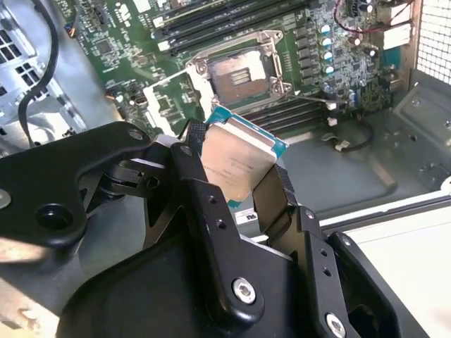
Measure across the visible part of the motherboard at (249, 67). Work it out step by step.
Actual size ≈ 30.5 cm
Opposite edges: (94, 67), (380, 67)
Size in pixels = 380 − 94 = 286 px
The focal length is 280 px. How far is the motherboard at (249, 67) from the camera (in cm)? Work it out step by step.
Depth = focal length × actual size / size in pixels = 280 × 30.5 / 286 = 29.9 cm
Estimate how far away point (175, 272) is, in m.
0.07
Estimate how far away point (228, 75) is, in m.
0.29
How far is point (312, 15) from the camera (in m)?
0.27
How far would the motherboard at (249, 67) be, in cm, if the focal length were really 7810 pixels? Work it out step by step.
Depth = focal length × actual size / size in pixels = 7810 × 30.5 / 286 = 832.9 cm
